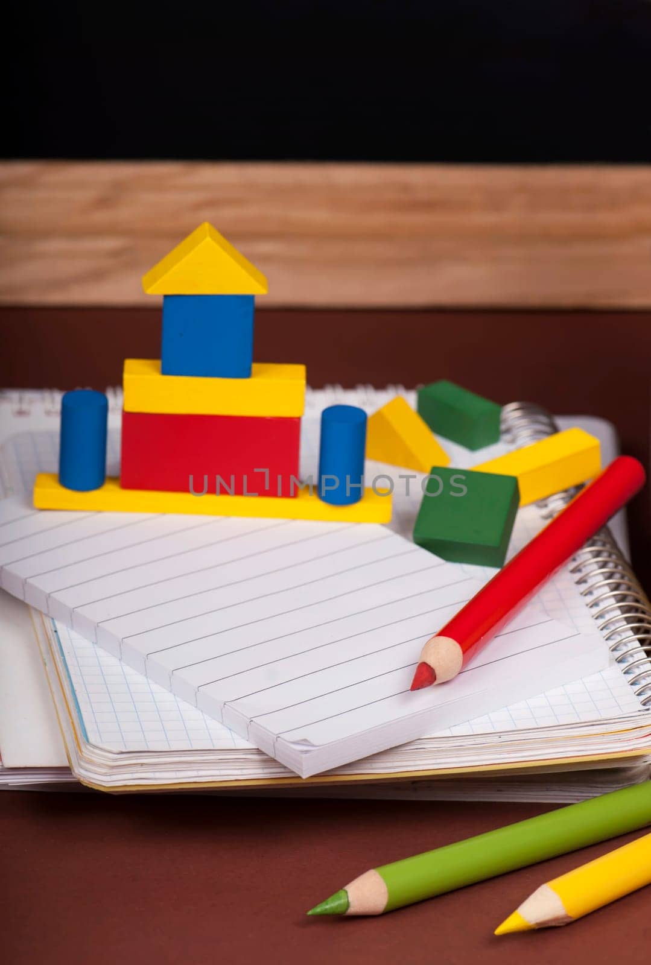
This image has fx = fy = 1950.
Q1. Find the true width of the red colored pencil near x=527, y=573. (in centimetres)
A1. 1.1cm

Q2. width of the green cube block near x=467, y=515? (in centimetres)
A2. 2.7cm

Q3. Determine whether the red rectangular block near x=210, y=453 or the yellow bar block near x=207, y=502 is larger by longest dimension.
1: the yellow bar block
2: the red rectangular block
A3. 1

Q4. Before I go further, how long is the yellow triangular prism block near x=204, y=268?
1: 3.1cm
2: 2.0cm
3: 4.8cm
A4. 1

